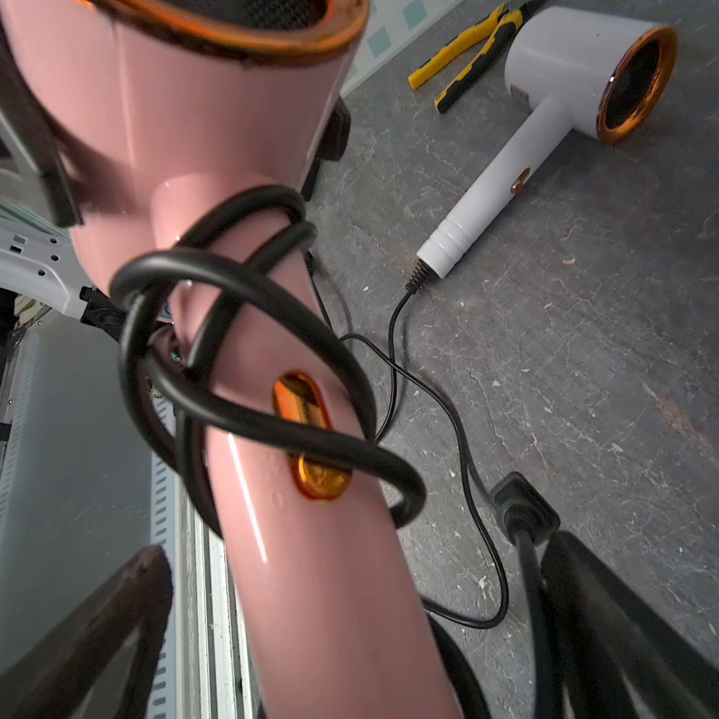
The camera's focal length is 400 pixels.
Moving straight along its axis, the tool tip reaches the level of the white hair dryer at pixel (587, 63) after 30.3 cm.
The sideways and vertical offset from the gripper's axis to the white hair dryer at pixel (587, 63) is 17.9 cm to the right and 13.2 cm up.
